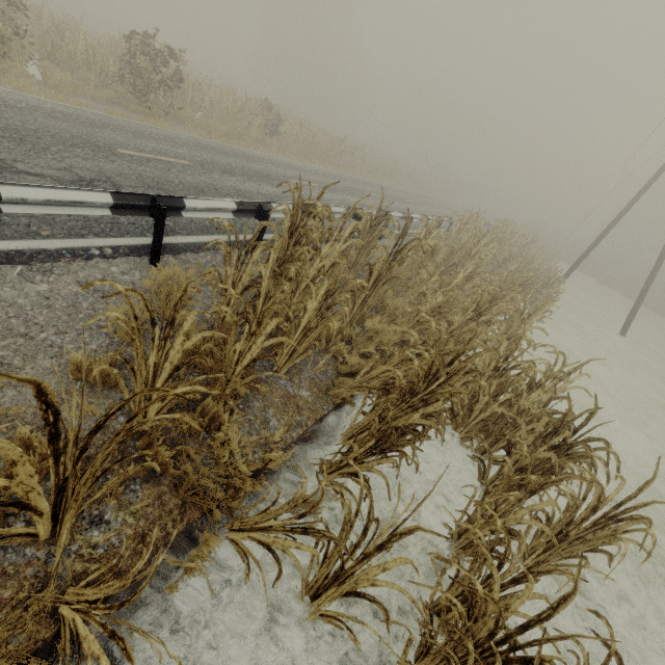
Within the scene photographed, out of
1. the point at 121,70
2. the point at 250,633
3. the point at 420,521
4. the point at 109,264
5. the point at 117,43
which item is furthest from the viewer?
the point at 117,43

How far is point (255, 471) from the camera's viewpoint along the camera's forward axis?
320 cm

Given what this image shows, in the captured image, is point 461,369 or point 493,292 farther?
point 493,292

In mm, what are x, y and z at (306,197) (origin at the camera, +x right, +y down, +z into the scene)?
(-869, -4414, 10906)

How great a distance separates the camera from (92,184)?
5.61m

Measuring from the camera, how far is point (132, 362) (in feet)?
11.1

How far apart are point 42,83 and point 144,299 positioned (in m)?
13.5

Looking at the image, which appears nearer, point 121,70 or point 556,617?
point 556,617

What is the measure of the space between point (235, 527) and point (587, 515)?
3277 mm

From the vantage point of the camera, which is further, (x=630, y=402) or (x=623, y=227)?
(x=623, y=227)

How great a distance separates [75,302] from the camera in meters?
3.71

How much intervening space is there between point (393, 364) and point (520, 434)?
1836mm

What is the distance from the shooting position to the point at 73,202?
3.76m

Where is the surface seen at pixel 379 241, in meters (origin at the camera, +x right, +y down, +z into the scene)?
(1.59, -3.06, 11.20)

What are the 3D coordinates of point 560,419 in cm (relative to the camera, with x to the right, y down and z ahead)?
(247, 94, 360)

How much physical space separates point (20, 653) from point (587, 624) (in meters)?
5.16

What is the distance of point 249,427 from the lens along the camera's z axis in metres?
3.41

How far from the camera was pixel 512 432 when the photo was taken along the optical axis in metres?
4.44

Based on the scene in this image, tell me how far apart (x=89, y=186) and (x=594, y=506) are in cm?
803

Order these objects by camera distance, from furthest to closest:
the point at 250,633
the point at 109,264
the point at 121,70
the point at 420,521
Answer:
the point at 121,70 > the point at 109,264 > the point at 420,521 > the point at 250,633
